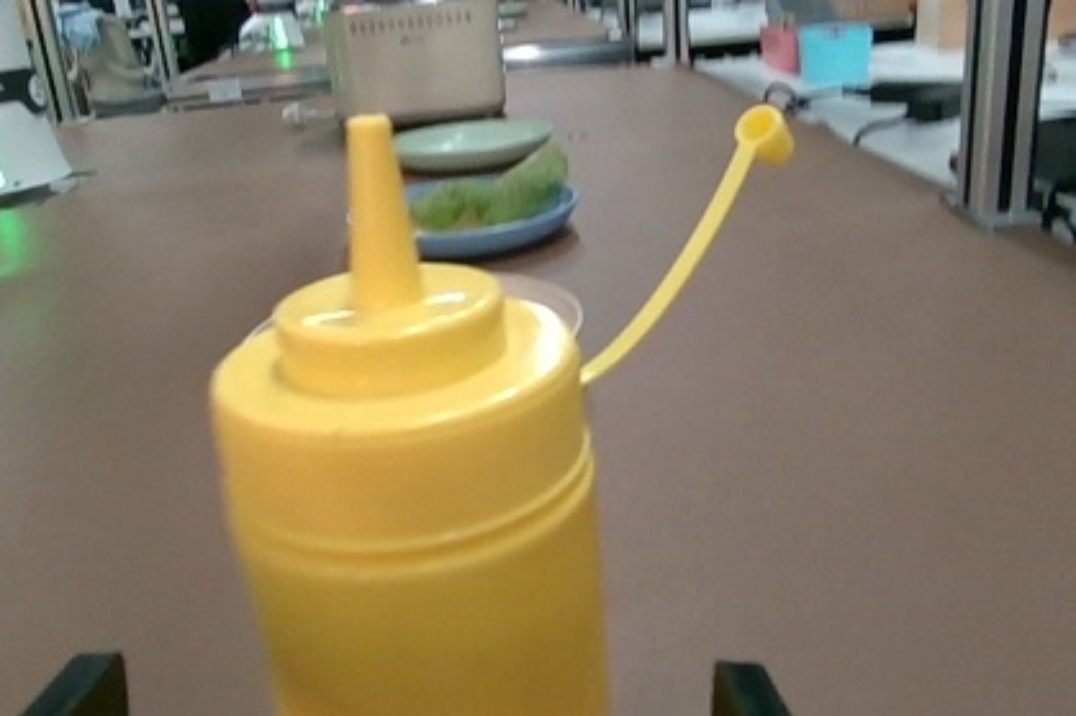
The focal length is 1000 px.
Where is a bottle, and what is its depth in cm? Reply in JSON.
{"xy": [399, 429], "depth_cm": 13.7}
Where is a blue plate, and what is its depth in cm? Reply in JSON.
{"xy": [440, 245], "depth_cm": 76.8}
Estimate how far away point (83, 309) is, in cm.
75.6
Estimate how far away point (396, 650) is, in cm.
14.8
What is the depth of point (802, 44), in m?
1.540
